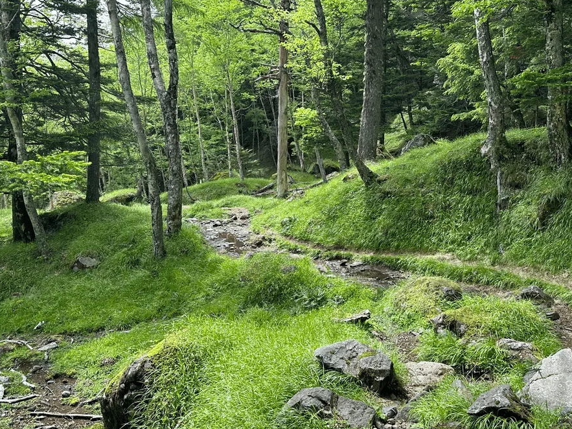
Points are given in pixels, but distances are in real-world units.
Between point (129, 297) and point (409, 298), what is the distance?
6.89 meters

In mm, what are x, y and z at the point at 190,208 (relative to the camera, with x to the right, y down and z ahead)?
(-4882, -336, 20907)

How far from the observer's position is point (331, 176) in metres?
19.8

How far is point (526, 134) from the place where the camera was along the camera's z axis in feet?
32.9

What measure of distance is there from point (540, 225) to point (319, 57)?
24.1 feet

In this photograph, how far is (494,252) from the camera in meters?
8.73

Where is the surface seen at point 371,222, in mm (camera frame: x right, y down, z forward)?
(2543, 222, 11635)

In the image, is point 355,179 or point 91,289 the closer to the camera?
point 91,289

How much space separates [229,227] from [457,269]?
384 inches

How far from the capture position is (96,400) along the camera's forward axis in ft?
22.1

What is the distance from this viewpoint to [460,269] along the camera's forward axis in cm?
866

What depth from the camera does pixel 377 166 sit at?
1375 cm

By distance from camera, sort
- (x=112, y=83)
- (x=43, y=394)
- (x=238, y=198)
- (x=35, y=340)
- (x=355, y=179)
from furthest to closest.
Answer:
(x=238, y=198) → (x=112, y=83) → (x=355, y=179) → (x=35, y=340) → (x=43, y=394)

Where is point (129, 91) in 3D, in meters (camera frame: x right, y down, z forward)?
(-4.28, -3.41, 11.06)

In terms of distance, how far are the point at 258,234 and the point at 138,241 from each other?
405cm

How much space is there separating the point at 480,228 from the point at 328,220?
4.90m

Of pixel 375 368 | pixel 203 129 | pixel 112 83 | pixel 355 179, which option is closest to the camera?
pixel 375 368

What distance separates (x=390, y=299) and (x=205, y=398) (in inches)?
155

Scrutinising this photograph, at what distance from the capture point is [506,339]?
18.2 feet

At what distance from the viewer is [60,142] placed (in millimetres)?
14142

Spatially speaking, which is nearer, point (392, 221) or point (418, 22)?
point (392, 221)

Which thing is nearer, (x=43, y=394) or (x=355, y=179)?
(x=43, y=394)

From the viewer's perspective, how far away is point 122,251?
12.5 metres
